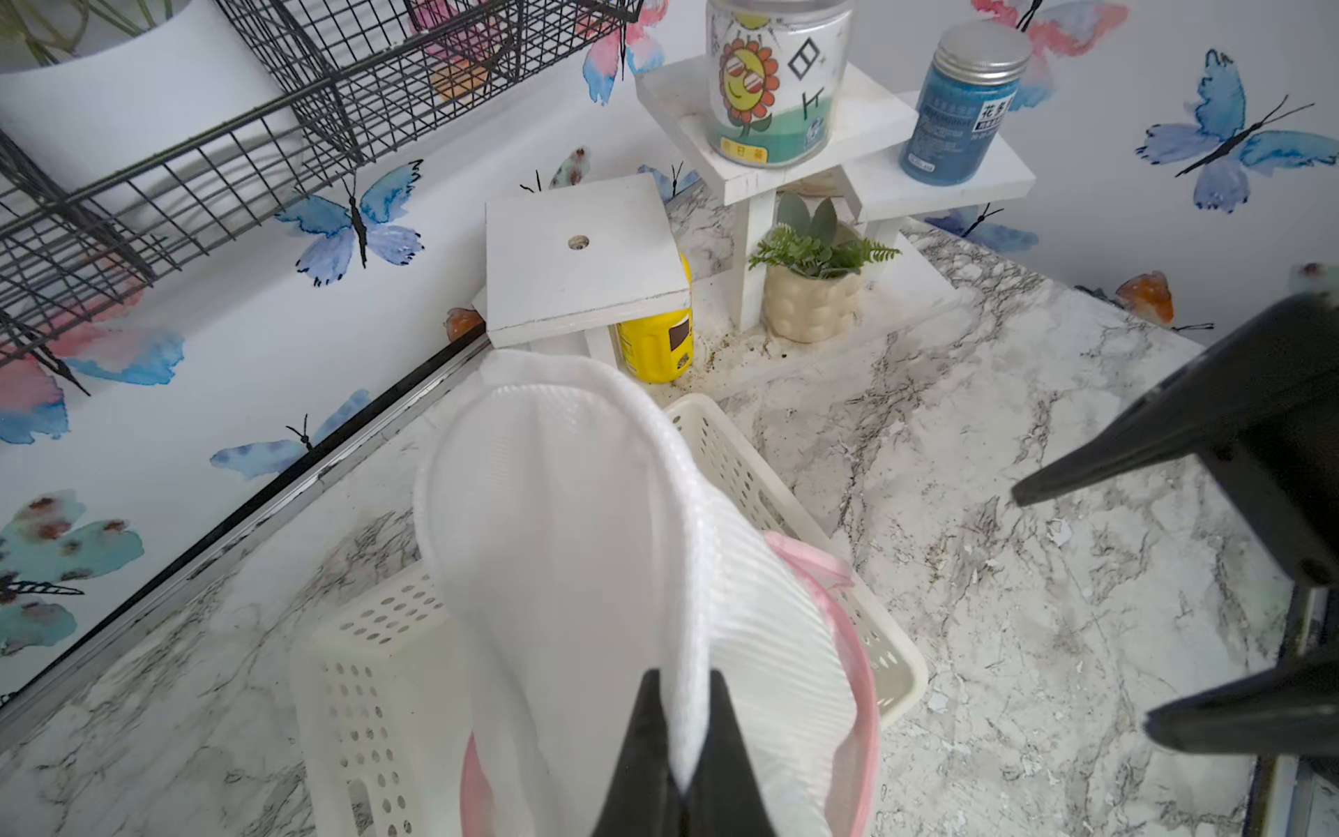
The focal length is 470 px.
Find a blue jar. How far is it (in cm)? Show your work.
Position in the image: (983, 54)
Endpoints: (922, 88), (1002, 119)
Span in pixels = √((1002 − 922)² + (119 − 88)²) = 86 px
Actual span ≈ 6.2 cm
Distance = focal length × actual span ÷ span in pixels = 470 × 6.2 ÷ 86 = 33.9 cm
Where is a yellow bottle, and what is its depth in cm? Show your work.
Position in the image: (653, 338)
Endpoints: (622, 357), (693, 341)
Span in pixels = √((693 − 622)² + (357 − 341)²) = 73 px
Actual span ≈ 6.9 cm
Distance = focal length × actual span ÷ span in pixels = 470 × 6.9 ÷ 73 = 44.4 cm
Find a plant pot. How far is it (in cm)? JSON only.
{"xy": [178, 71], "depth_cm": 18.3}
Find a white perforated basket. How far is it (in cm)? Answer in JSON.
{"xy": [379, 667], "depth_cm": 36.2}
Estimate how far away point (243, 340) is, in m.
0.401
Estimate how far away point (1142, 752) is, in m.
0.331
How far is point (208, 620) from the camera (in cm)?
40.1
